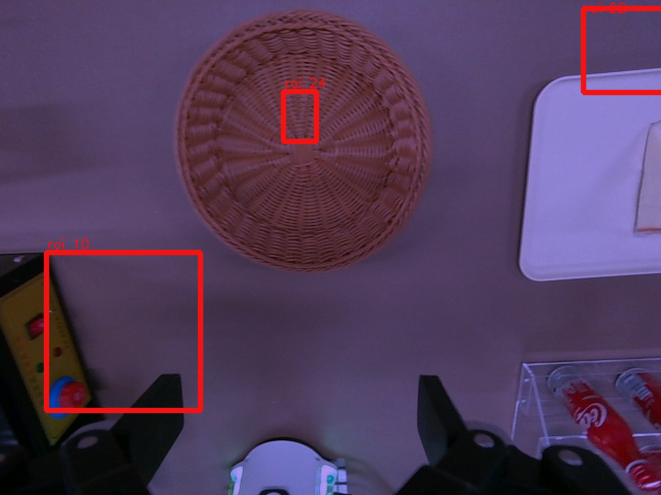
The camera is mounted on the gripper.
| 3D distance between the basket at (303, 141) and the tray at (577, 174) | 35 cm |
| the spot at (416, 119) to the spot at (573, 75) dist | 21 cm |
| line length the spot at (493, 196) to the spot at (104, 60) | 51 cm |
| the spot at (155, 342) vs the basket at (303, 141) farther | The spot at (155, 342) |
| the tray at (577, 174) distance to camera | 51 cm |
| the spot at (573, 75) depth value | 47 cm |
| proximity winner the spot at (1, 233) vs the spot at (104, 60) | The spot at (104, 60) |
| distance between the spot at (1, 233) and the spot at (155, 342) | 26 cm |
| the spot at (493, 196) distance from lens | 53 cm |
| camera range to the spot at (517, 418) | 66 cm |
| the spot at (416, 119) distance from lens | 44 cm |
